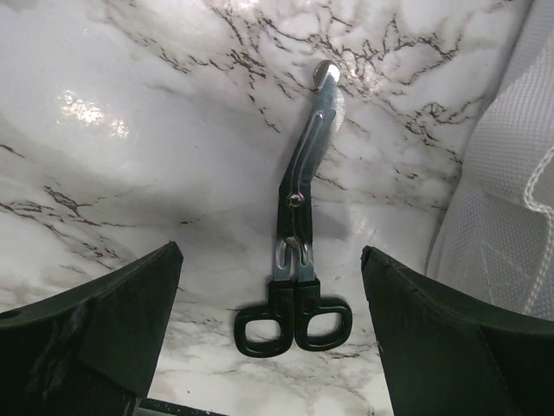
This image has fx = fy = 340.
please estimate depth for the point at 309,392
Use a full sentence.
The estimated depth of the point at 309,392 from the camera is 20.5 cm.
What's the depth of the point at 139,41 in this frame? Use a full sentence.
The camera sees the point at 139,41 at a depth of 11.7 cm.
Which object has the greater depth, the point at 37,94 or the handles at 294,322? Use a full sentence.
Comparing the handles at 294,322 and the point at 37,94, the more distant object is the handles at 294,322.
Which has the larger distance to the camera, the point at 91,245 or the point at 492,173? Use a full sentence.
Measured from the camera, the farther of the point at 91,245 and the point at 492,173 is the point at 91,245.
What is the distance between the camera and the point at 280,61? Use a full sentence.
From the look of it, the point at 280,61 is 12.6 cm from the camera.
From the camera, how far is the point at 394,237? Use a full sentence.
From the lens, the point at 394,237 is about 16.5 cm away.
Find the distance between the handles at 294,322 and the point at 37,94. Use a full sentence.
The handles at 294,322 and the point at 37,94 sit about 14.8 cm from each other.
